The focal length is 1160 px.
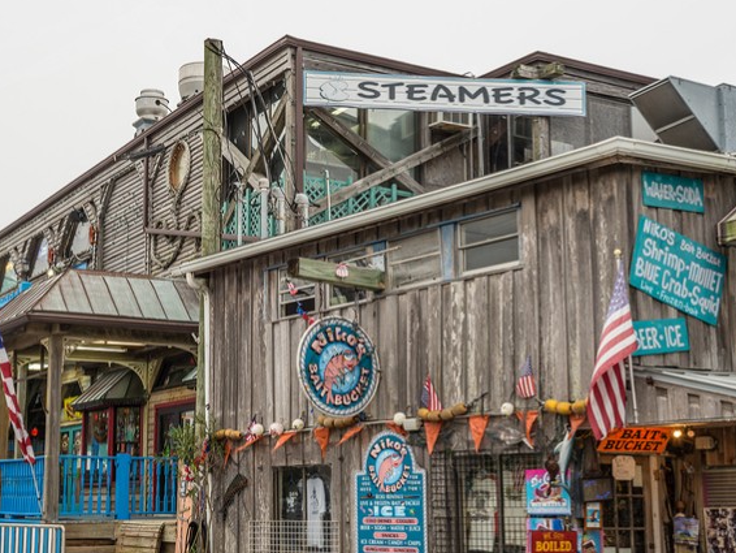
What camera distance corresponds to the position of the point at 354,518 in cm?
1446

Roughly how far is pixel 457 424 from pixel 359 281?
7.33 feet

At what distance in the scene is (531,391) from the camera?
12.4m

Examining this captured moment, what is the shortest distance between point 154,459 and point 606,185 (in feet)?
35.4

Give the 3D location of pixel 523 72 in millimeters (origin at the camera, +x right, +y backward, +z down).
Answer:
(2767, -20762, -3631)

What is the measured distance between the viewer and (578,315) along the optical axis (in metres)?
12.2

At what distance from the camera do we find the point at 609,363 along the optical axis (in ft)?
36.0

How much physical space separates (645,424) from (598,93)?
1129 centimetres

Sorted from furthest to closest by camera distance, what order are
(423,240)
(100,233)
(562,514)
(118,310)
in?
(100,233) > (118,310) > (423,240) > (562,514)

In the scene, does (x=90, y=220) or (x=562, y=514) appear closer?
(x=562, y=514)

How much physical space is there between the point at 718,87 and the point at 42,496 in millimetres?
12475

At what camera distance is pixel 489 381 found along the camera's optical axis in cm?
1301

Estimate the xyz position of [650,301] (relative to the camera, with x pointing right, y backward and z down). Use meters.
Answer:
(2.89, -11.82, 0.25)

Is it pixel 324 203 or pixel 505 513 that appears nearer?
pixel 505 513

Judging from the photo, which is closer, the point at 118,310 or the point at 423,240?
the point at 423,240

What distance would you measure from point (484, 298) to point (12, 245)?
72.8 ft

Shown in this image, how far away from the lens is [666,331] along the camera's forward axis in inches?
464

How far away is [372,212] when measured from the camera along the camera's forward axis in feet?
47.1

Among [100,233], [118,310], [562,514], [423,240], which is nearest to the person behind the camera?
[562,514]

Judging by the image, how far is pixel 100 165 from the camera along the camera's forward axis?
26845 millimetres

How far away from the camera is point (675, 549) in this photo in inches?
495

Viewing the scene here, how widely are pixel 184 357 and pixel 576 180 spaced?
11843 mm

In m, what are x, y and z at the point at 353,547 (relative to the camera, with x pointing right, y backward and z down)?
(-0.19, -14.45, 3.38)
